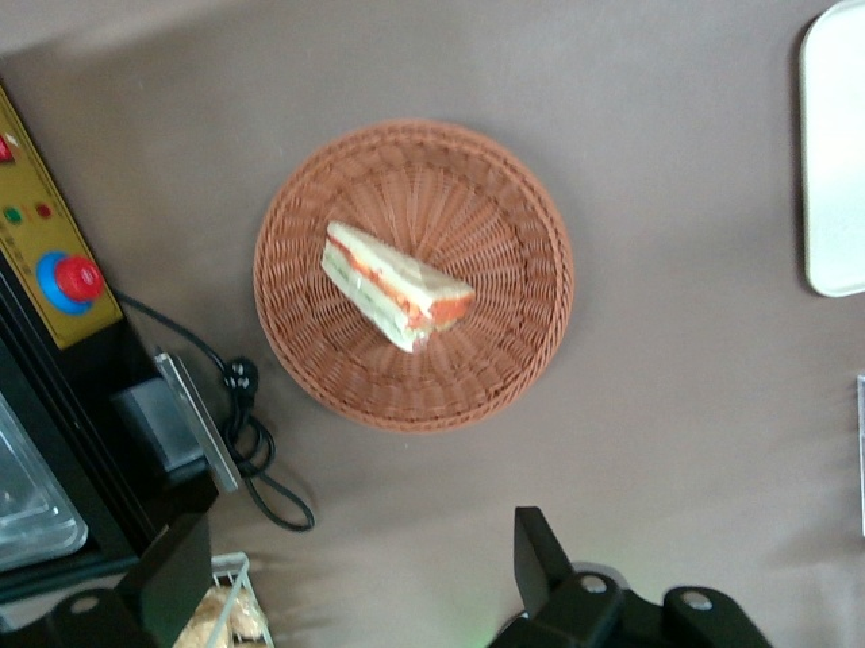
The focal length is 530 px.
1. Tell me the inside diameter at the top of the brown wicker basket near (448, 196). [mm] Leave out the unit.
271
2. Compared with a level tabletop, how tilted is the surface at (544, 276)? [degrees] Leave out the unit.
41
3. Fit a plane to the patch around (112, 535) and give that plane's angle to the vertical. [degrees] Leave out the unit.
89
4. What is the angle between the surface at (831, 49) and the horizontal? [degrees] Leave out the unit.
1
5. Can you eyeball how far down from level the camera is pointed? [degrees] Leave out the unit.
74
